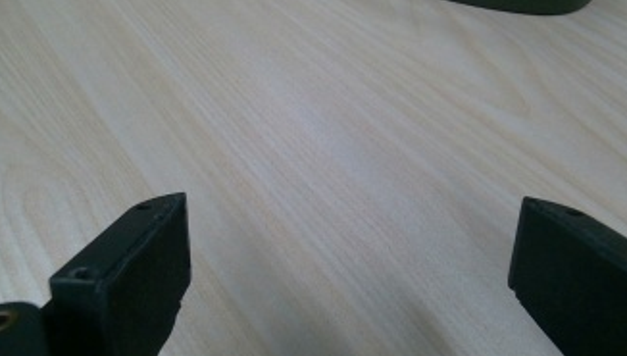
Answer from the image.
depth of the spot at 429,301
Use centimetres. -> 13.3 cm.
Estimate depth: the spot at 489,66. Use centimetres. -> 18.0 cm.
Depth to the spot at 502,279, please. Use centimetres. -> 13.6 cm.
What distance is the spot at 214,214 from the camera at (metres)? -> 0.147 m.
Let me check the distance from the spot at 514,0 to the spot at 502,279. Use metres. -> 0.130 m.
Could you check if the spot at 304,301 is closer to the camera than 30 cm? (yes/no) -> Yes.
